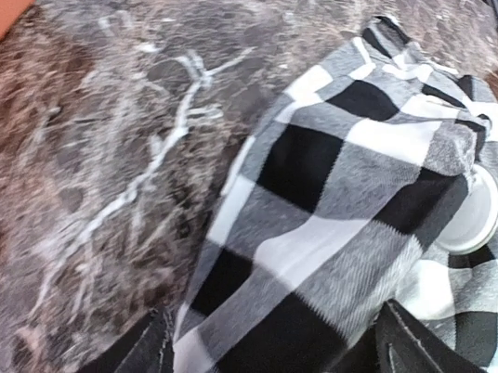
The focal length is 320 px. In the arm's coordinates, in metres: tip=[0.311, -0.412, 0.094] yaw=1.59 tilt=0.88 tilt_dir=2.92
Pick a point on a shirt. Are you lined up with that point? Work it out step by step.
Shirt: pixel (333, 197)
Going straight down, the gripper lands at: (276, 320)
Offset right in the picture: about 0.035 m
Offset up in the picture: about 0.051 m
Picture right, in the arm's axes = (cos(yaw), sin(yaw)) = (cos(1.59), sin(1.59)) = (-0.019, 1.000)
Picture up, in the arm's axes = (-sin(yaw), cos(yaw)) = (-1.000, -0.019)
Move = offset right * picture right + offset up * picture up = 0.035 * (-0.019, 1.000) + 0.051 * (-1.000, -0.019) = (-0.052, 0.034) m
New position = tip + move = (0.311, -0.412) + (-0.052, 0.034) = (0.259, -0.378) m
Length of the move = sqrt((-0.052)^2 + 0.034^2) = 0.062 m
Lined up (within 0.02 m)? 0.062 >= 0.02, so no
